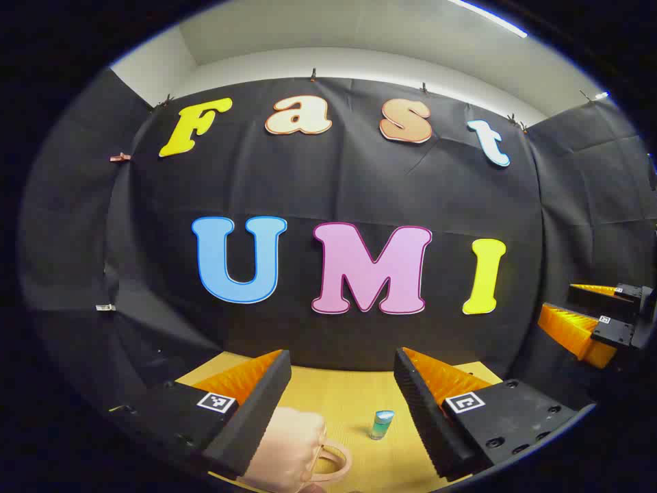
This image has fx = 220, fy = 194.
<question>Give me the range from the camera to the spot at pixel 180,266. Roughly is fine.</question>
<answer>28 inches.</answer>
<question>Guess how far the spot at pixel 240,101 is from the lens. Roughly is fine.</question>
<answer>27 inches.</answer>
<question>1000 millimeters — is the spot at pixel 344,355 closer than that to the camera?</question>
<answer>Yes.</answer>
